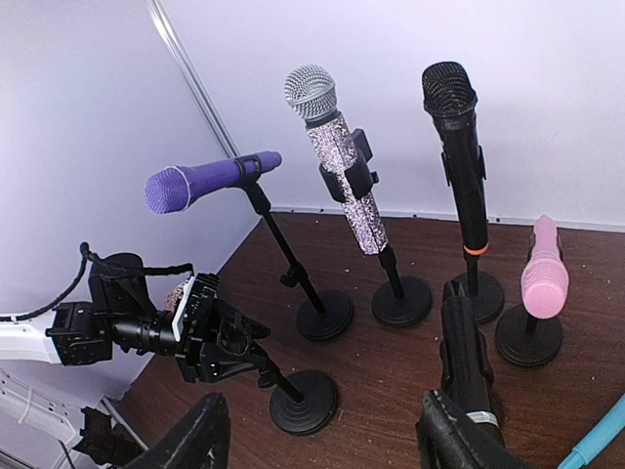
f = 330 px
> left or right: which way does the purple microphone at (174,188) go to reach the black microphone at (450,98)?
right
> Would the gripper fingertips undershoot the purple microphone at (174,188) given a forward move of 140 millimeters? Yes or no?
Yes.
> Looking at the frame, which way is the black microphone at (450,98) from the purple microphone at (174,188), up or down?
up
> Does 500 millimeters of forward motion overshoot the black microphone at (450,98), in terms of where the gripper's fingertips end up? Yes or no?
Yes.
